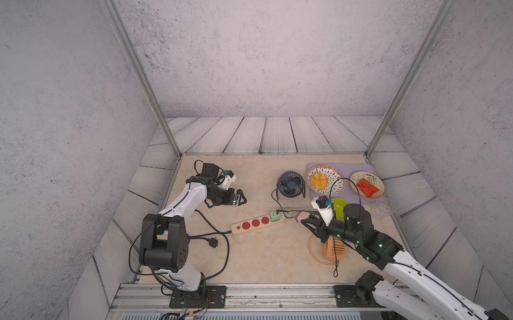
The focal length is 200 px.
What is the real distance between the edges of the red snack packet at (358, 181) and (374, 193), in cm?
9.5
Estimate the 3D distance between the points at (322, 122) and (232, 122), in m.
0.493
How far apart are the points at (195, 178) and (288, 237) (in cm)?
49.2
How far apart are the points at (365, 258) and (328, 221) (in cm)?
13.8
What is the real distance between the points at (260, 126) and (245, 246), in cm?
62.7
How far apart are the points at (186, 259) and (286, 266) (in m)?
0.461
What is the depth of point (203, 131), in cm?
115.0
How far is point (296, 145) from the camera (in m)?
1.235
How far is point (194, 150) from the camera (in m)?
1.261
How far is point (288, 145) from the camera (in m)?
1.229
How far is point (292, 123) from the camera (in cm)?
111.3
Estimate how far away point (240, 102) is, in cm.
101.7
